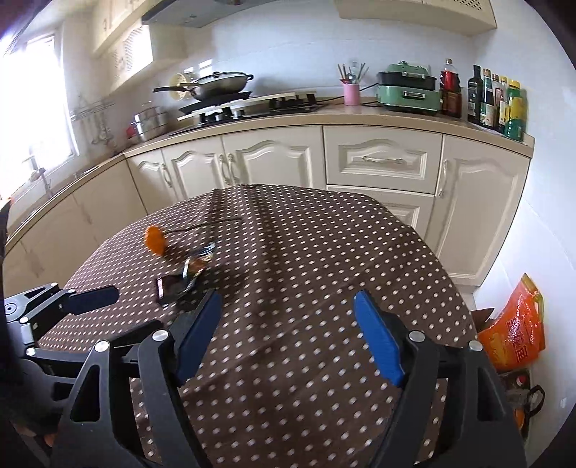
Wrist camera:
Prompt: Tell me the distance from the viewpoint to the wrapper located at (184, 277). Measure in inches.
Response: 8.4 inches

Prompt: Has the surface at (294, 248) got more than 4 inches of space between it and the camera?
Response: Yes

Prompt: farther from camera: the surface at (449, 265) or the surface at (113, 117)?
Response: The surface at (113, 117)

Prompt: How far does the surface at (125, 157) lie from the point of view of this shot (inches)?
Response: 42.1 inches

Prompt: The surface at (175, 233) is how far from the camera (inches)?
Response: 12.5 inches

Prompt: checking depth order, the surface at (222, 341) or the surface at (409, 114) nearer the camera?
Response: The surface at (222, 341)

